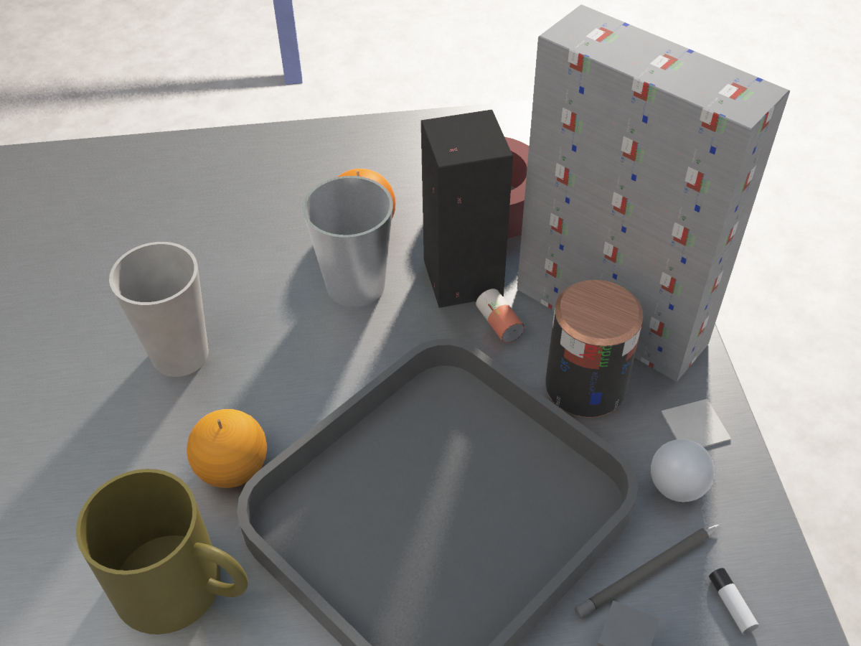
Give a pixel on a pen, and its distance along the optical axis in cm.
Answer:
(643, 571), 77.5 cm

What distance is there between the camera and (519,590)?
77.2 centimetres

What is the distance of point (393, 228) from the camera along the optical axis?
3.431ft

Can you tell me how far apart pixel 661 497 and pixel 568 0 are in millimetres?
2263

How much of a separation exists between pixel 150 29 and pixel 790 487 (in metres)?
2.062

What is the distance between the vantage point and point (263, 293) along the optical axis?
98.6 centimetres

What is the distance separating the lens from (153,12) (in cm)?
279.2

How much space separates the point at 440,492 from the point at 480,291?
0.736 ft

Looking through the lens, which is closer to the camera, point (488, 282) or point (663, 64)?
point (663, 64)

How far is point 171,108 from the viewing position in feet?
8.206

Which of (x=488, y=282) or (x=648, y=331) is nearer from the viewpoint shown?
(x=648, y=331)

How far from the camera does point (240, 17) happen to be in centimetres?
277.0

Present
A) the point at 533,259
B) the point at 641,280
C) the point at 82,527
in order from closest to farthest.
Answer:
the point at 82,527, the point at 641,280, the point at 533,259

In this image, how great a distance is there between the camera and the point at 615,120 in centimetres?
76.4

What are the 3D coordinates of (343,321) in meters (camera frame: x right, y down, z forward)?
(-0.086, -0.002, 0.961)

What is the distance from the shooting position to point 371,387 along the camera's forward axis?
0.866 metres

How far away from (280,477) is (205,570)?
11.3cm

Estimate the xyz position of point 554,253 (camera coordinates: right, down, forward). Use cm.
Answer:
(11.5, -6.5, 91.2)
